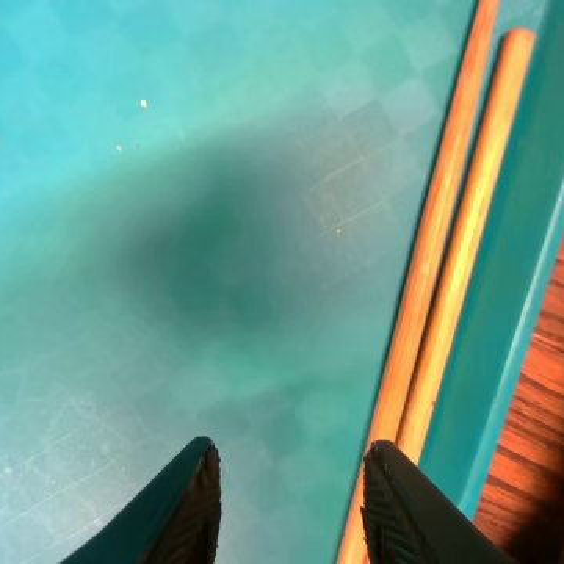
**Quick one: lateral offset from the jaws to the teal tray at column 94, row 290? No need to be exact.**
left by 2 inches

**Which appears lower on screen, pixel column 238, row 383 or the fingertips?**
the fingertips

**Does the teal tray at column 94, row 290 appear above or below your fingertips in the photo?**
above

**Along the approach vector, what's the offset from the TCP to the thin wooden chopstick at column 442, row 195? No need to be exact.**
approx. 3 inches

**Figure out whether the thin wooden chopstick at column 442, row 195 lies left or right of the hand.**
right

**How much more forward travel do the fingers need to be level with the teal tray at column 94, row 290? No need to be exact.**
approx. 2 inches

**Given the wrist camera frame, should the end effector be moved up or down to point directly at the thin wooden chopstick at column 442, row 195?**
up

